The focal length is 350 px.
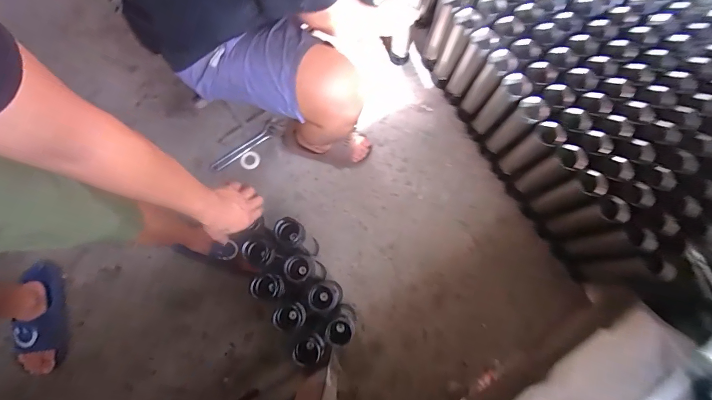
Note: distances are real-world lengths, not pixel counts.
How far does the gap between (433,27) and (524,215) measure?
67.1 centimetres

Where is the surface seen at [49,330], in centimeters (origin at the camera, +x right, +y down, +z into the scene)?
(-86.2, 36.8, 99.3)

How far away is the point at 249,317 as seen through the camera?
1.048m

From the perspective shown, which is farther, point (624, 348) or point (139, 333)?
point (139, 333)

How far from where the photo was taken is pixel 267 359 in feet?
3.314

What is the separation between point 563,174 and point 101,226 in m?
1.003

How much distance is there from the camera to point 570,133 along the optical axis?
922 mm

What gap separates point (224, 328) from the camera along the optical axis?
1.054 metres

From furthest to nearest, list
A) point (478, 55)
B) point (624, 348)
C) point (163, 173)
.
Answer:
point (478, 55)
point (624, 348)
point (163, 173)

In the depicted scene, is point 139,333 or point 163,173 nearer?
point 163,173

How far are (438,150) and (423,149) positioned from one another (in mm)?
52

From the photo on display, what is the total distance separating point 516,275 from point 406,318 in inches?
14.24

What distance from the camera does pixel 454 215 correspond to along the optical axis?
1133 millimetres

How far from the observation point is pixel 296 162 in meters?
1.152

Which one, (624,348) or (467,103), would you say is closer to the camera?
(624,348)

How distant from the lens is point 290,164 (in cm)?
115.2

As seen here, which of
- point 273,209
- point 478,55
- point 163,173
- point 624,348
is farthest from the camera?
point 273,209

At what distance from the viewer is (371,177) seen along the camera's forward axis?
3.804 feet

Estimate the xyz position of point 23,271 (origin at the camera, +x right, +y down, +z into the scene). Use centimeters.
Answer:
(-94.2, 20.4, 100.0)

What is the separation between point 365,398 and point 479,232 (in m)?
0.587

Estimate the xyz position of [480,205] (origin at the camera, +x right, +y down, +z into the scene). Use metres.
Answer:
(0.406, 0.019, 1.148)

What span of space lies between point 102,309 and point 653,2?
1.864 m

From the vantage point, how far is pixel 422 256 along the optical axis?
1.090 metres
